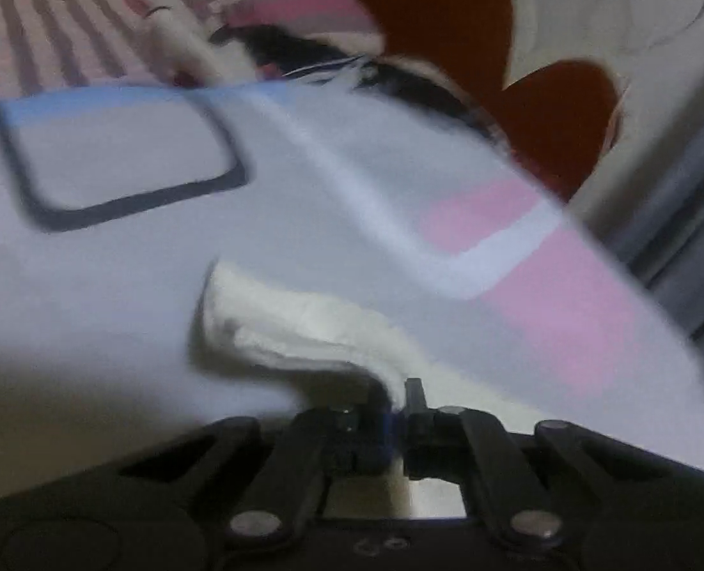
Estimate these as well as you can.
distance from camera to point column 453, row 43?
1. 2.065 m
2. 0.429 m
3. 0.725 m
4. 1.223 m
4

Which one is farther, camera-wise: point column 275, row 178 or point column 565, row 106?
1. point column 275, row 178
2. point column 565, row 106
2

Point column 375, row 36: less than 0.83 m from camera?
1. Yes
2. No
2

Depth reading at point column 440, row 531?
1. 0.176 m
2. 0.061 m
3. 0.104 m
2

